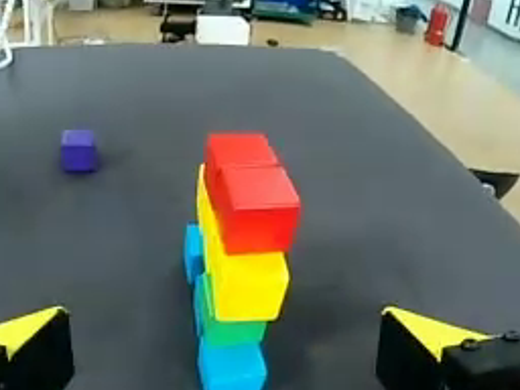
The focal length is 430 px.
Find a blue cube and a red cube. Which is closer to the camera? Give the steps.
Blue cube: pixel (234, 372), depth ≈ 20.2 cm
Red cube: pixel (252, 198), depth ≈ 18.2 cm
Comparison: 18.2 < 20.2
Closer: red cube
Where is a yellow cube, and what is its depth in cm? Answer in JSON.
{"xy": [248, 281], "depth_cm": 18.2}
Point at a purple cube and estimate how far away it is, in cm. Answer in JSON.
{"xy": [76, 143], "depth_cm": 36.4}
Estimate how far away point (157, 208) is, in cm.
34.8
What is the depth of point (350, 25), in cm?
434.0
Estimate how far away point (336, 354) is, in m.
0.247
